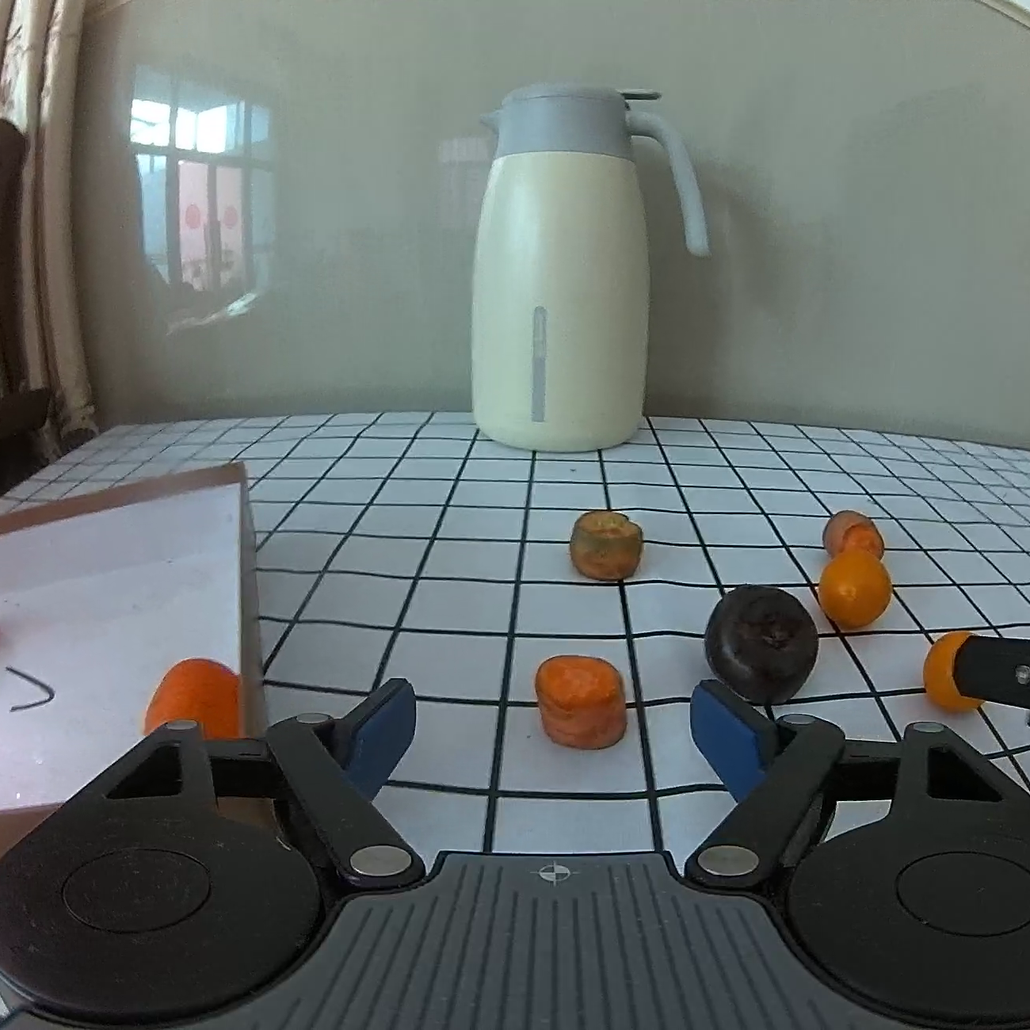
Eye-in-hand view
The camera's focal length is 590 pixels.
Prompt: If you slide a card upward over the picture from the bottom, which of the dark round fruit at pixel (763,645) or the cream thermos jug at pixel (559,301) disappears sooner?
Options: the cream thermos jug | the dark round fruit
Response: the dark round fruit

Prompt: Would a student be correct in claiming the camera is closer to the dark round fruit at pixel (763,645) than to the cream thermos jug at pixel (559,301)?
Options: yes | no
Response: yes

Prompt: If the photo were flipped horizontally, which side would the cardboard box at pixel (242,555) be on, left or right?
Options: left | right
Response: right

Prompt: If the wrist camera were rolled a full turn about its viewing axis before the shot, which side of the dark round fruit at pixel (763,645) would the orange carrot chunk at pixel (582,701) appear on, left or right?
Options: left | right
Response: left

